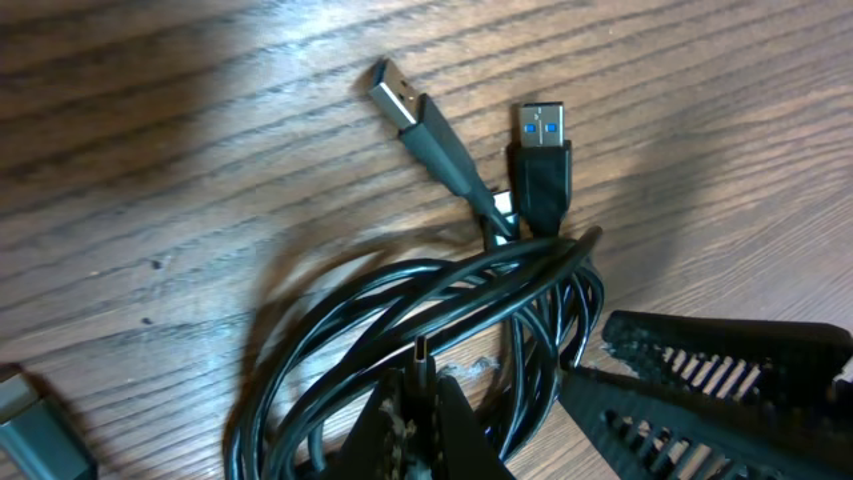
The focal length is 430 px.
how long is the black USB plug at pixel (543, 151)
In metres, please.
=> 0.043 m
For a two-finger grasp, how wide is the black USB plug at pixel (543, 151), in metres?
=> 0.017 m
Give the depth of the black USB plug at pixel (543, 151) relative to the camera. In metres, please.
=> 0.129 m
